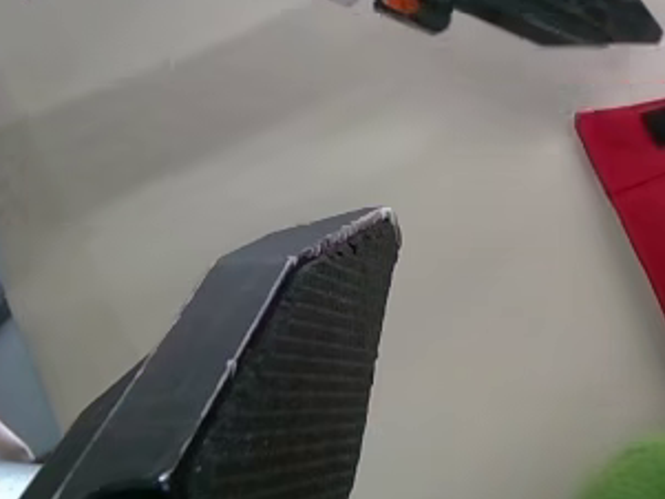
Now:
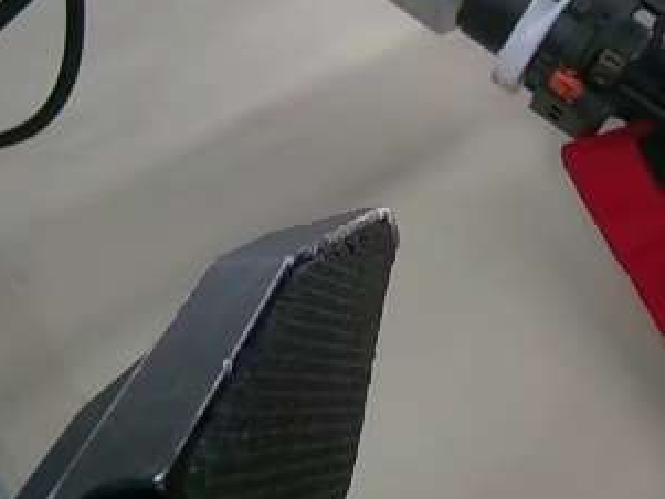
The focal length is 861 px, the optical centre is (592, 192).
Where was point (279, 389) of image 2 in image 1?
on the gripper
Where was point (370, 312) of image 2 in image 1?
on the gripper
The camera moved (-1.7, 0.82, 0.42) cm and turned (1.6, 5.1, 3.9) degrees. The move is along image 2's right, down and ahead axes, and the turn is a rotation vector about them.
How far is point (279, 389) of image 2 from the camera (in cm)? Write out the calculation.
Same point in image 1: it moves with the camera, so can't triangulate
Estimated depth: about 7.0 cm
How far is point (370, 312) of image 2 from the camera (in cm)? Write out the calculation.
Same point in image 1: it moves with the camera, so can't triangulate
Estimated depth: about 9.5 cm
